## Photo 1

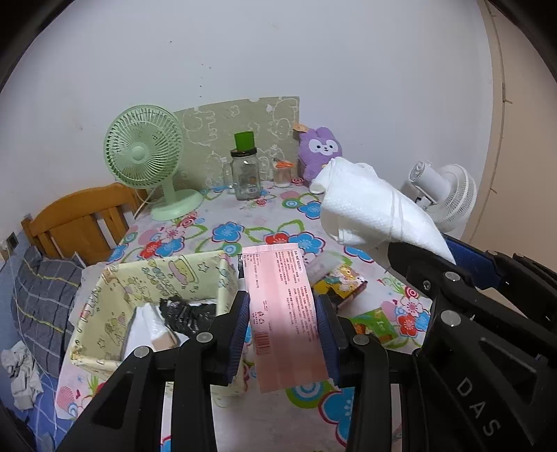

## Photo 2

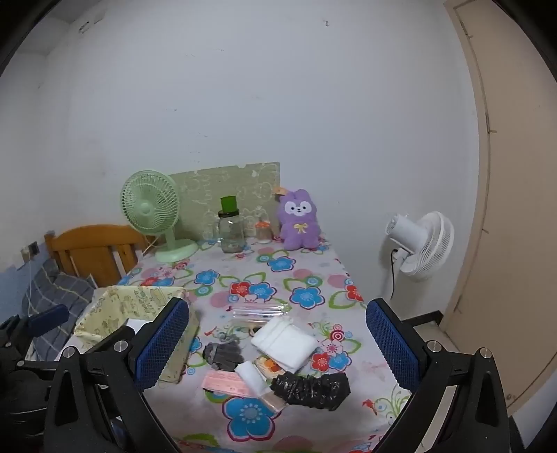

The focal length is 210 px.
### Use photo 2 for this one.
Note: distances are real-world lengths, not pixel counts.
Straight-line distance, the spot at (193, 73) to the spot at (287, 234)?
0.728 metres

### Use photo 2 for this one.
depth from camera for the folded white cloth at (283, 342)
0.301 metres

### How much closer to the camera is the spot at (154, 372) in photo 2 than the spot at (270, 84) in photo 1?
0.456 metres

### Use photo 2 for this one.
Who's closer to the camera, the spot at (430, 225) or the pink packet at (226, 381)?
The pink packet at (226, 381)

